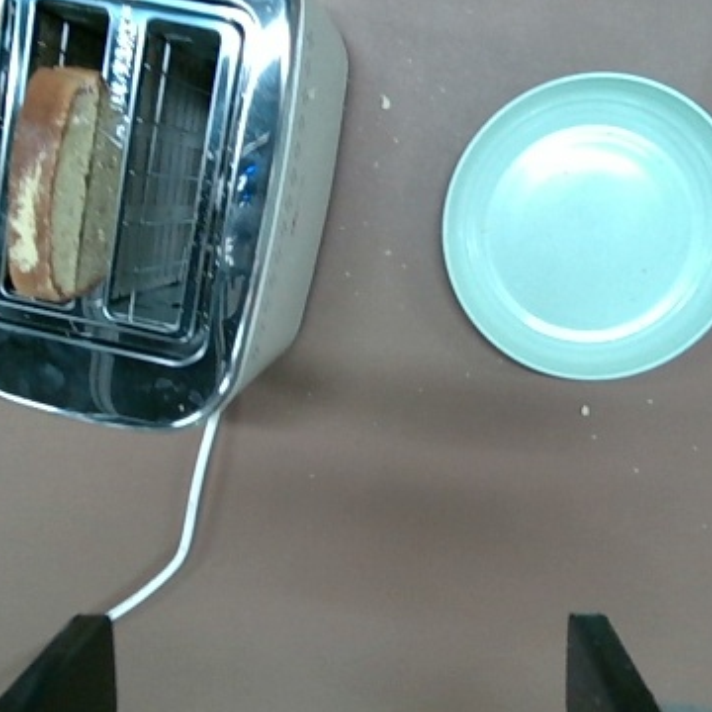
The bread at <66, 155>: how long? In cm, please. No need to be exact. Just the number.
10
